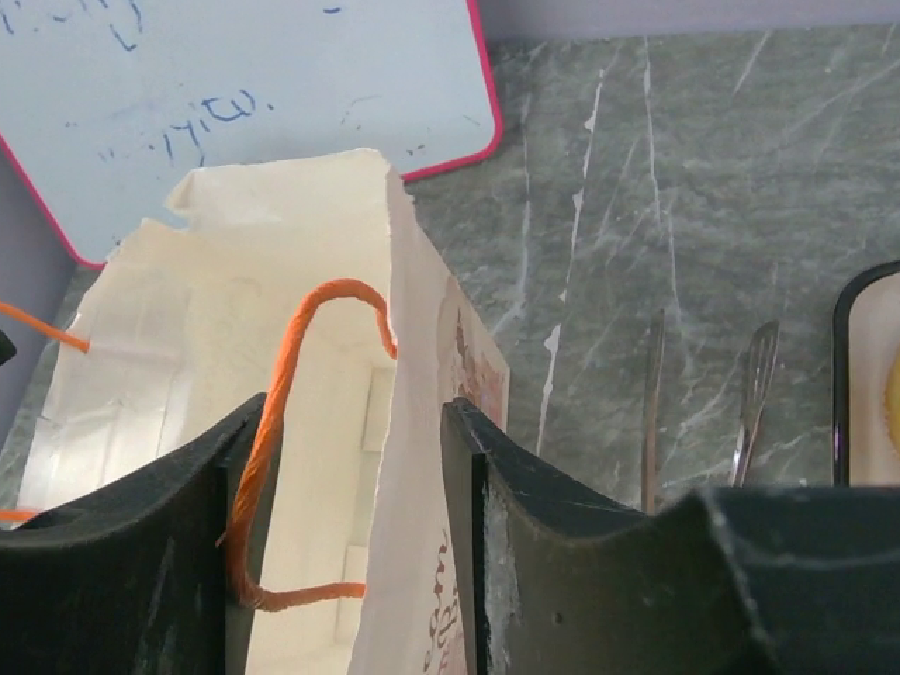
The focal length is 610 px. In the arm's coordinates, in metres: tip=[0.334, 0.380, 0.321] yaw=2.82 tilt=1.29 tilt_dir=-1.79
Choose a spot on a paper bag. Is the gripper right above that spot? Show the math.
Paper bag: pixel (304, 221)
Spot straight below the gripper: (525, 527)
Offset right in the picture ≈ -0.052 m
Offset up in the picture ≈ 0.106 m
Picture right, in the arm's axes = (cos(yaw), sin(yaw)) = (cos(2.82), sin(2.82)) = (-0.949, 0.316)
Picture up, in the arm's axes = (-sin(yaw), cos(yaw)) = (-0.316, -0.949)
Move = offset right * picture right + offset up * picture up = -0.052 * (-0.949, 0.316) + 0.106 * (-0.316, -0.949) = (0.016, -0.117) m
Target = tip + move = (0.334, 0.380) + (0.016, -0.117) = (0.350, 0.263) m
Distance to move = sqrt(0.016^2 + (-0.117)^2) = 0.118 m
Lined up (within 0.02 m)? 0.118 >= 0.02, so no
